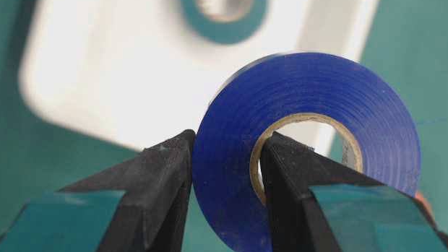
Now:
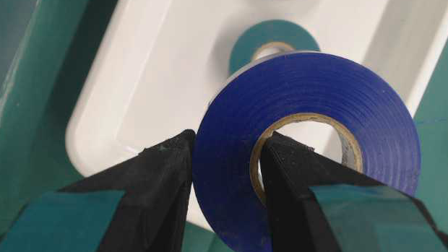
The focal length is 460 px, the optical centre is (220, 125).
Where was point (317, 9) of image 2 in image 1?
out of view
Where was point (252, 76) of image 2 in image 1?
moved
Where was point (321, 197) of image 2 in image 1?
on the gripper
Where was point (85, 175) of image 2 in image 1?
[42, 118]
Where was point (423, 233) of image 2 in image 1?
on the gripper
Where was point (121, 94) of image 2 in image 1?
[75, 38]
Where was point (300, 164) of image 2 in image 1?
on the gripper
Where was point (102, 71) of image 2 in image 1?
[49, 11]
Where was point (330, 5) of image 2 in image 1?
out of view
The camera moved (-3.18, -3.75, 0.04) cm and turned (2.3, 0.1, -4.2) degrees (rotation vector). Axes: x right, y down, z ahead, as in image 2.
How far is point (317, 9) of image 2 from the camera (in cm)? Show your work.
Match in image 1: out of view, so can't triangulate
Depth ≈ 36.3 cm
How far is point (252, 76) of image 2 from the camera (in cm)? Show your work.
Match in image 1: it moved, so can't triangulate
Depth ≈ 14.3 cm
